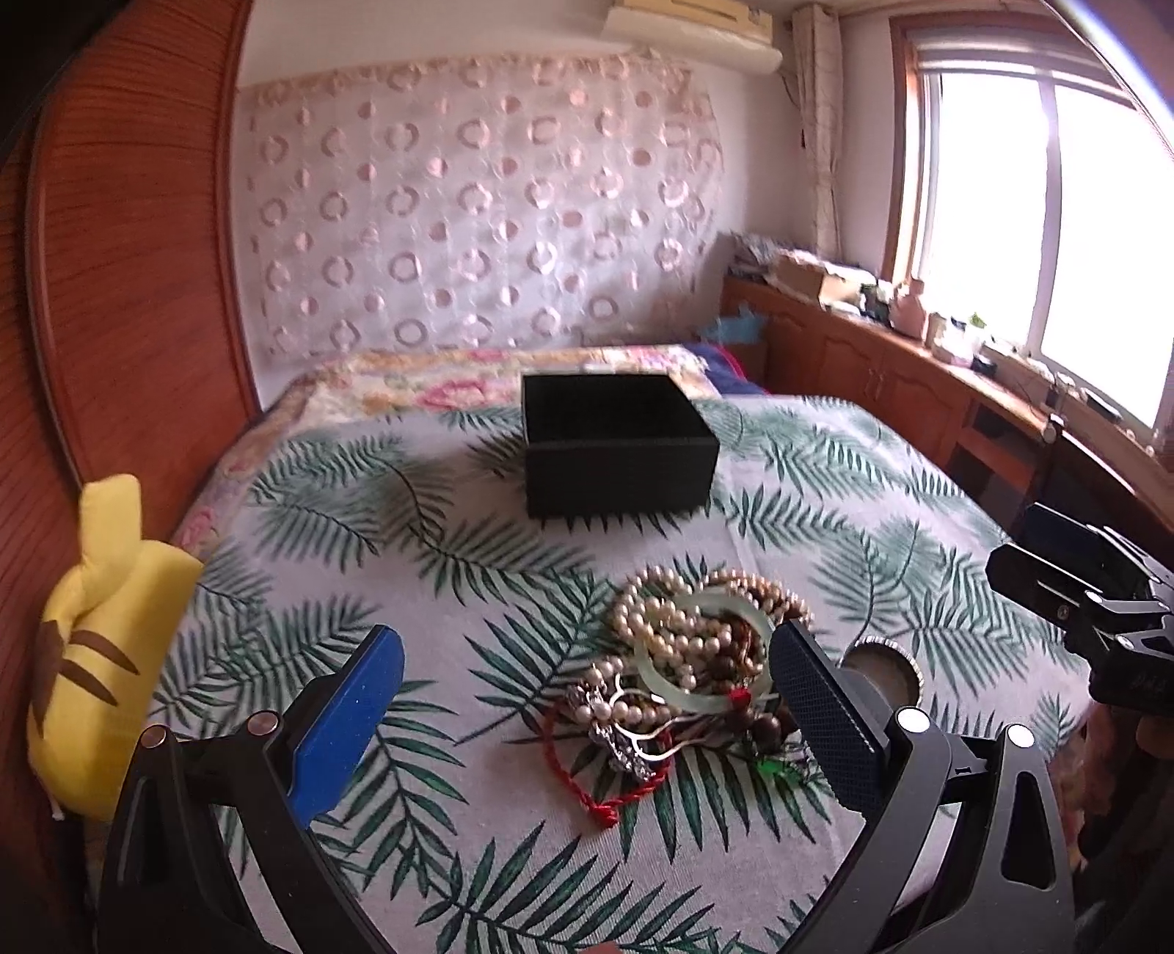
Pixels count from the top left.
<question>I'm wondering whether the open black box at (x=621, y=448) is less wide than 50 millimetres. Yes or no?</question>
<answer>no</answer>
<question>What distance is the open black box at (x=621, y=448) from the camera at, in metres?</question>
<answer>roughly 0.279 metres</answer>
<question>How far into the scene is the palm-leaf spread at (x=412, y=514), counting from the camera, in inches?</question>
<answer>roughly 11.9 inches</answer>
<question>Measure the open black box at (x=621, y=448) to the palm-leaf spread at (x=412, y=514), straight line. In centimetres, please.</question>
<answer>roughly 15.3 centimetres</answer>
